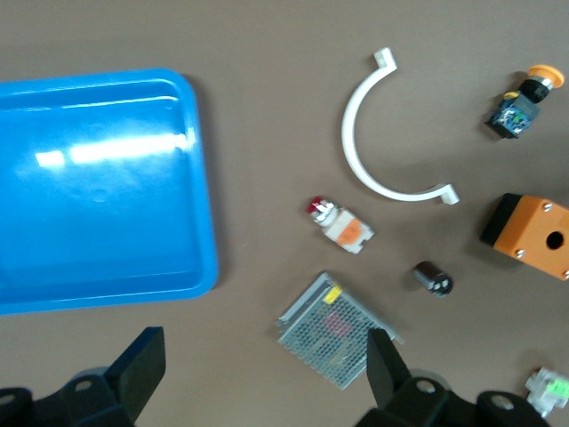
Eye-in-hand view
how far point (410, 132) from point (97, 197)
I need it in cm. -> 38.9 cm
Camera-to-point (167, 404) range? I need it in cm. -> 47.9 cm
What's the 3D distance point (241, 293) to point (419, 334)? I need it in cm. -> 24.8 cm
